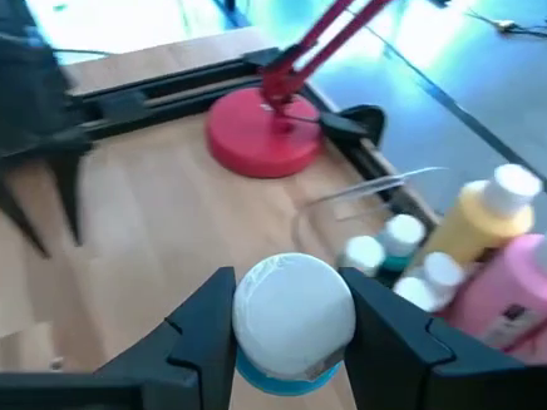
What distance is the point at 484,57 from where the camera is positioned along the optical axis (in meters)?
2.360

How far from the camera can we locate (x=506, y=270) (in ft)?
0.859

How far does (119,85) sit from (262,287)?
1.767 ft

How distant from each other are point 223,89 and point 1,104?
34.5cm

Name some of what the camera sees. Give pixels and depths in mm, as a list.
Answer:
- small white-capped bottle [292, 324]: 88 mm

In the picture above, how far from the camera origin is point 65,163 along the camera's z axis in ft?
0.902

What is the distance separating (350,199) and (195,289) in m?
0.202

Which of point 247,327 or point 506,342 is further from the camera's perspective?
point 506,342

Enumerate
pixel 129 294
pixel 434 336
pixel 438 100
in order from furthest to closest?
pixel 438 100 → pixel 129 294 → pixel 434 336

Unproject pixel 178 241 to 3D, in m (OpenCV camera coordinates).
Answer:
(-0.098, 0.037, 0.414)

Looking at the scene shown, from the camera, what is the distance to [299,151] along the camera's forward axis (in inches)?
18.74

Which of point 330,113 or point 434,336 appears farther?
point 330,113

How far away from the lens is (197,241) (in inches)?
16.35

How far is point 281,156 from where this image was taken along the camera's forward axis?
0.469 m

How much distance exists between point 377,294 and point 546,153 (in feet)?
7.060

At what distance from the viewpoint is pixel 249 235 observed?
42.5 cm

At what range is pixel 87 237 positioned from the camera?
1.340 feet

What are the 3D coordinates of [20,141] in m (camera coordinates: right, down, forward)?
(-0.167, -0.042, 0.259)
